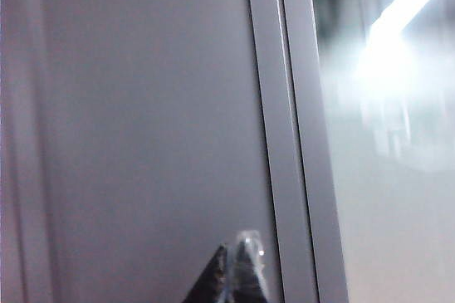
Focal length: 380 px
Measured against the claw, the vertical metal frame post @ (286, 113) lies right.
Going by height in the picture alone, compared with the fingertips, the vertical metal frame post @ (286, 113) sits higher.
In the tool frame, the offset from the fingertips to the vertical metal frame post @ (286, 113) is 19 mm right, 93 mm down and 205 mm forward.
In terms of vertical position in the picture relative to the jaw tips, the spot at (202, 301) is further down.
